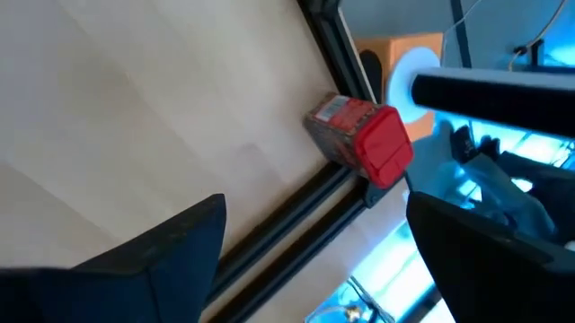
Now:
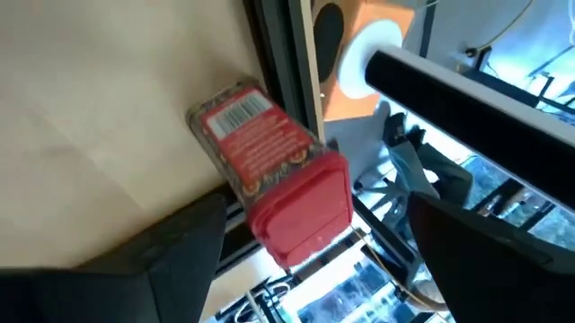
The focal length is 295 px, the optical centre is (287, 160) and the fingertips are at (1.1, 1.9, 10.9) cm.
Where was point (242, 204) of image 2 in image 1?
[348, 142]
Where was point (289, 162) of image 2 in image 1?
[366, 115]
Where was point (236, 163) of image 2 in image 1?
[339, 125]
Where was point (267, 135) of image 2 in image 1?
[351, 110]
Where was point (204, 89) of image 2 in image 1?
[309, 102]
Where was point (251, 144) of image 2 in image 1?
[343, 116]
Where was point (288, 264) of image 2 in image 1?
[383, 181]
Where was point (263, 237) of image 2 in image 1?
[362, 154]
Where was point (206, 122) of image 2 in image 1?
[315, 117]
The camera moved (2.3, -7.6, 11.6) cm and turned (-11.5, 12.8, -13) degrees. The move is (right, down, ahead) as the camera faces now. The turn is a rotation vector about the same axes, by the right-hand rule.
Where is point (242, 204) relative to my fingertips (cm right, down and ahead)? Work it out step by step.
Match in image 1: (348, 142)
Lens distortion: small
With the camera's turn undone = (348, 142) rotated by (11.5, -12.8, 13) degrees = (292, 89)
Parallax in y = 89 - 204 = -115 px
Pixels from centre = 89 - 160 = -71 px
Depth = (focal length * move down - pixels from centre * move ahead) / parallax = (295 * (-7.6) - (-71) * 11.6) / (-115) = (-2242 - (-823.6)) / (-115) = -1418.4 / (-115) = 12.3 cm
Right of the camera = (x - centre x) * depth / focal length = (242 - 287) * 12.3 / 295 = -1.9 cm
Down from the camera = (y - centre y) * depth / focal length = (204 - 160) * 12.3 / 295 = 1.8 cm
From the fingertips = (right, down, depth) - fingertips = (-1.9, 1.8, 12.3) - (1.1, 1.9, 10.9) = (-3.0, -0.1, 1.4) cm
If I closed now, would that point be between the fingertips? maybe
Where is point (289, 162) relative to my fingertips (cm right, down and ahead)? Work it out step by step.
Match in image 1: (366, 115)
Lens distortion: small
With the camera's turn undone = (366, 115) rotated by (11.5, -12.8, 13) degrees = (315, 67)
Parallax in y = 67 - 162 = -95 px
Pixels from centre = 67 - 160 = -93 px
Depth = (focal length * move down - pixels from centre * move ahead) / parallax = (295 * (-7.6) - (-93) * 11.6) / (-95) = (-2242 - (-1078.8)) / (-95) = -1163.2 / (-95) = 12.2 cm
Right of the camera = (x - centre x) * depth / focal length = (289 - 287) * 12.2 / 295 = 0.1 cm
Down from the camera = (y - centre y) * depth / focal length = (162 - 160) * 12.2 / 295 = 0.1 cm
From the fingertips = (right, down, depth) - fingertips = (0.1, 0.1, 12.2) - (1.1, 1.9, 10.9) = (-1.0, -1.8, 1.3) cm
If I closed now, would that point be between the fingertips? no
